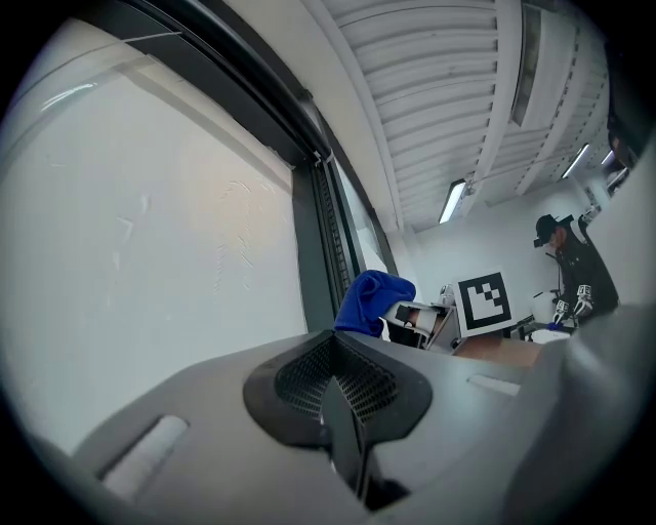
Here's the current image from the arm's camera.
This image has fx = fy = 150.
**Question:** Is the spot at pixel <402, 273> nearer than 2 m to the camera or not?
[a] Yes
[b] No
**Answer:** [b]

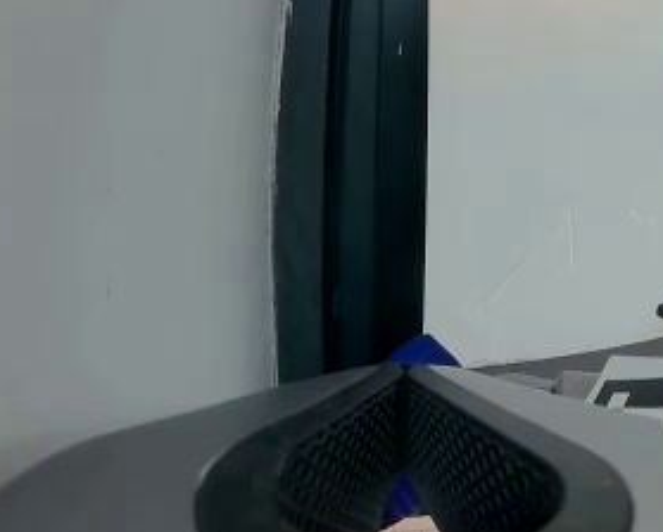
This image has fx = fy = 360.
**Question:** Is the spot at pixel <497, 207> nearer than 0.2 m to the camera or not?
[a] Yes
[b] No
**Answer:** [b]

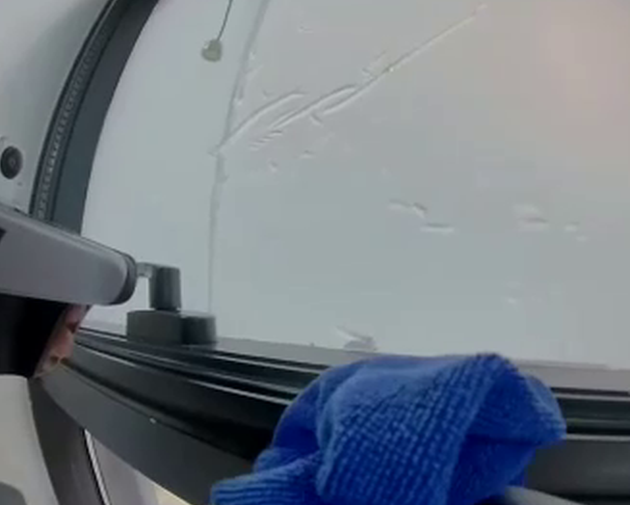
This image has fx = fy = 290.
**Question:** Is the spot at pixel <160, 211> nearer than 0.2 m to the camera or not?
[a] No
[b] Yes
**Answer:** [a]

